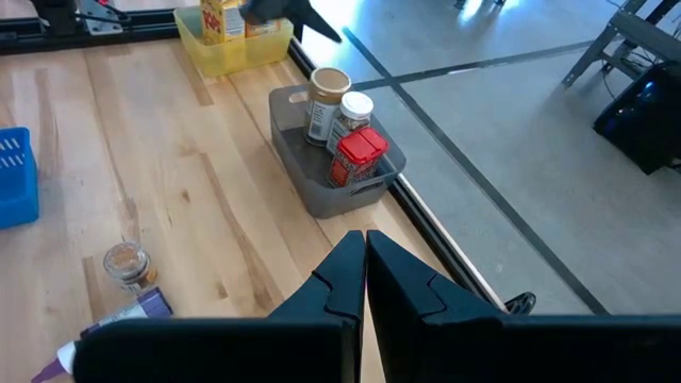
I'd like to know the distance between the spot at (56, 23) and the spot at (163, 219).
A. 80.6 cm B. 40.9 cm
B.
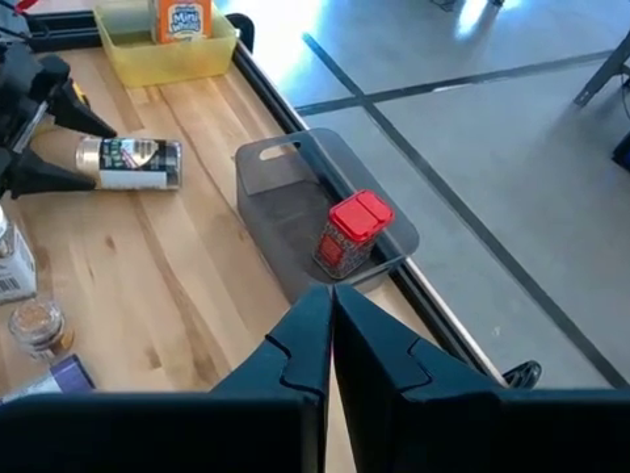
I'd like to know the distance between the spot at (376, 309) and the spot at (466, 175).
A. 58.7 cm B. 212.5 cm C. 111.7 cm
B.
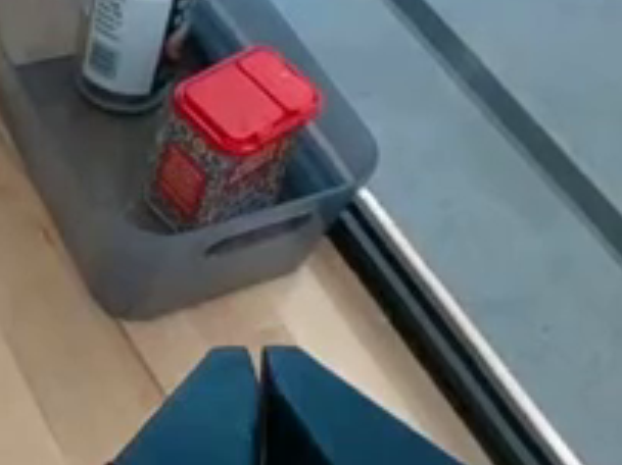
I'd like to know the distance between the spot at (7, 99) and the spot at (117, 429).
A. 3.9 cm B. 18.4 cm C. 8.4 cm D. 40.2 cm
B.
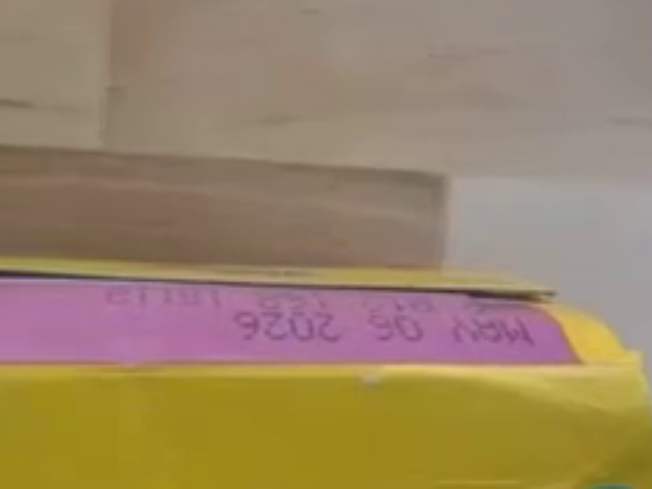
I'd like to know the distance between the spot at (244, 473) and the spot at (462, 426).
1.8 cm.
